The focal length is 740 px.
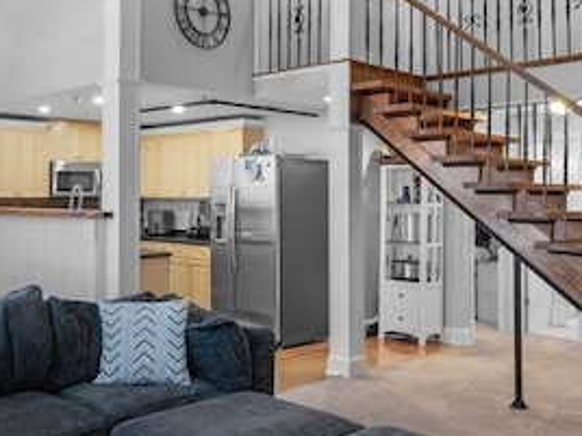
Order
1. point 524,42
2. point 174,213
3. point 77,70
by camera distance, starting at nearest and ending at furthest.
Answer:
point 77,70 < point 524,42 < point 174,213

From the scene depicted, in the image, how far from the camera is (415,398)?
5047 mm

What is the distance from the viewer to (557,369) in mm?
5927

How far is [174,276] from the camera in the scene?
8.02m

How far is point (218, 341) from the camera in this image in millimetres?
3516

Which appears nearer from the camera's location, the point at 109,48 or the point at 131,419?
the point at 131,419

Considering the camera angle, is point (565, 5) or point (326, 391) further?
point (565, 5)

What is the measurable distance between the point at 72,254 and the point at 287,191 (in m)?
2.36

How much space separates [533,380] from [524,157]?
164 centimetres

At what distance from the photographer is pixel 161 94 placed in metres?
5.87

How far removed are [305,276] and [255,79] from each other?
2.03 metres

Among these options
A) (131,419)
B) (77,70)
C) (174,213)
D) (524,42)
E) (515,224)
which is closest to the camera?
(131,419)

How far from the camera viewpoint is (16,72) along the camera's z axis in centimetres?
603

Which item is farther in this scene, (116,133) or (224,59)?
(224,59)

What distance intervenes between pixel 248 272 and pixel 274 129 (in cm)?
193

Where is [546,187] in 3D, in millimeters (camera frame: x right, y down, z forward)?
(1585, -191, 4800)

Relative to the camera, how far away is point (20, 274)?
5.66 meters

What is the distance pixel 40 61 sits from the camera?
5.76 meters

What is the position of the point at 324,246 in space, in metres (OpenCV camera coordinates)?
(0.31, 0.28, 7.34)

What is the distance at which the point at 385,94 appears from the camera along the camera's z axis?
17.8 ft

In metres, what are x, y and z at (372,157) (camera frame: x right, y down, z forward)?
(0.72, -0.55, 6.81)

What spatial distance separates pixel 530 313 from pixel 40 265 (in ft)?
15.7

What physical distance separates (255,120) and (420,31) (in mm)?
2102
